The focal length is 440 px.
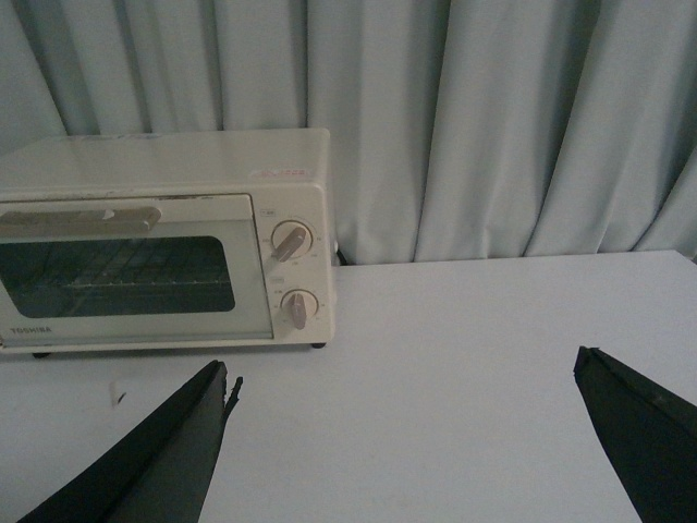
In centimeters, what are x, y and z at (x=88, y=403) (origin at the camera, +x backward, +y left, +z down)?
(-43.2, 26.2, 13.7)

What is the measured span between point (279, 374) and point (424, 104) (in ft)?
1.179

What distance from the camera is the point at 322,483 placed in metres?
0.355

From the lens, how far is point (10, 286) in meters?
0.418

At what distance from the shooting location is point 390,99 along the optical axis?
515mm

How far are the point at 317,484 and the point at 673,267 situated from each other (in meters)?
0.592

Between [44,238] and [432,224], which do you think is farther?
[432,224]

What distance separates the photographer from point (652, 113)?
1.728 ft

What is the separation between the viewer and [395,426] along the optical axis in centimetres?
40.1

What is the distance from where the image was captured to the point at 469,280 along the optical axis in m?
0.610

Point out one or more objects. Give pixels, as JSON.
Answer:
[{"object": "oven", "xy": [162, 251]}]

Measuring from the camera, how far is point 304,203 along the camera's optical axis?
1.229ft

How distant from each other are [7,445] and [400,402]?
0.365 meters

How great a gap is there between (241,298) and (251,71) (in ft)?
0.859

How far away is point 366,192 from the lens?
0.577 m

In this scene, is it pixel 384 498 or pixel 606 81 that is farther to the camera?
pixel 606 81

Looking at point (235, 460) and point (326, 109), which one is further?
point (326, 109)

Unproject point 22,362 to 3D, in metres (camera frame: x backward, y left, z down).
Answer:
(-0.485, 0.369, 0.108)
